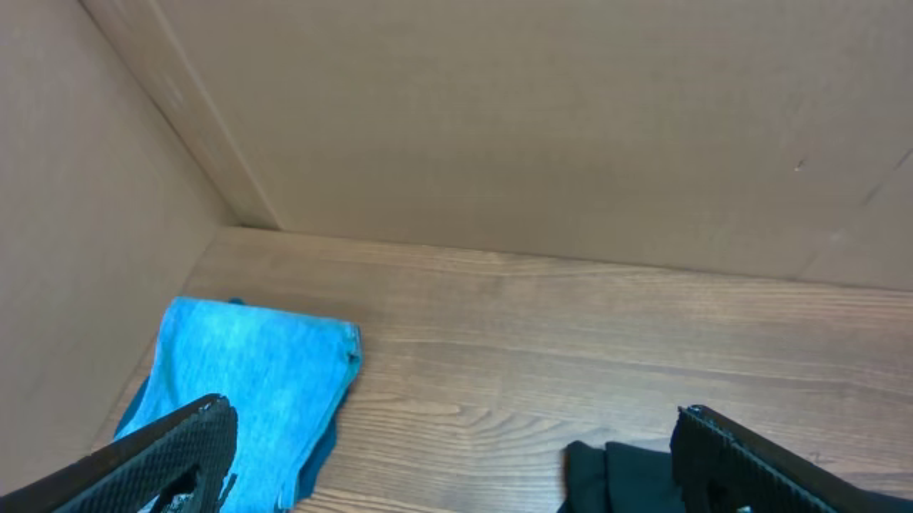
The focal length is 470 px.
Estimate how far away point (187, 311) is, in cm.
58.0
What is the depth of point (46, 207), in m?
0.513
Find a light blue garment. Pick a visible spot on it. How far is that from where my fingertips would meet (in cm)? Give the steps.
Where the fingertips would meet: pixel (453, 421), depth ≈ 9.5 cm
Light blue garment: pixel (274, 358), depth ≈ 55.5 cm
Forward = object depth − fingertip depth = 55.5 − 9.5 = 46.0 cm
Right of the fingertips ≈ -22.0 cm
Down from the fingertips ≈ 8.8 cm
Distance = √(forward² + right² + down²) = √(46.0² + (-22.0)² + 8.8²) = 51.7 cm
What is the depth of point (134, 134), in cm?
61.1
